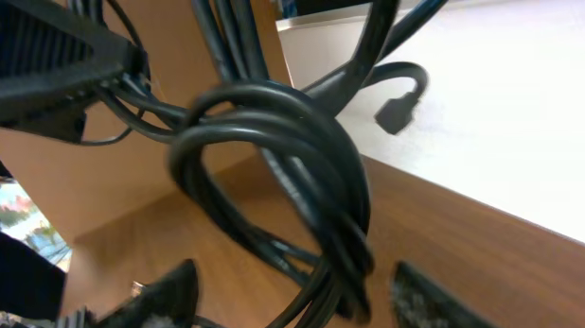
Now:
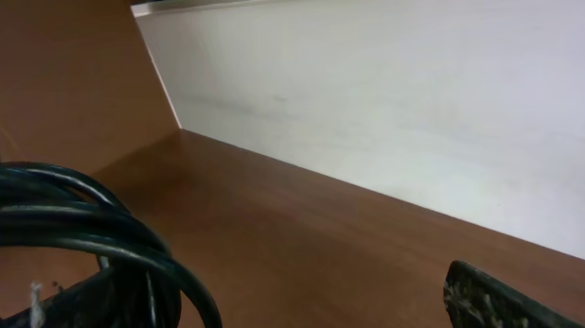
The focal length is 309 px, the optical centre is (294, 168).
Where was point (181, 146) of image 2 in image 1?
hidden
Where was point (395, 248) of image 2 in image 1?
[544, 286]
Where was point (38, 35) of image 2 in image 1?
[206, 50]
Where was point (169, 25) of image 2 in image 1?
[308, 37]
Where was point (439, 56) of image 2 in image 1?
out of view
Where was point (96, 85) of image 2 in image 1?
hidden
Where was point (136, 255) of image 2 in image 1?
on the gripper
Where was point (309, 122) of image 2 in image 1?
[443, 135]
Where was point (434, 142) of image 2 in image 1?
out of view
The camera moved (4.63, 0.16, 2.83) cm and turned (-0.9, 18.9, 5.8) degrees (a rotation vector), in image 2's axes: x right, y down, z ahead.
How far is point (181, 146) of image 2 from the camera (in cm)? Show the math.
Match in image 1: hidden, so can't triangulate
Estimated depth ≈ 95.4 cm
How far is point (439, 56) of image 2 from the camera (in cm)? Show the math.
Match in image 1: out of view, so can't triangulate
Estimated depth ≈ 42.7 cm
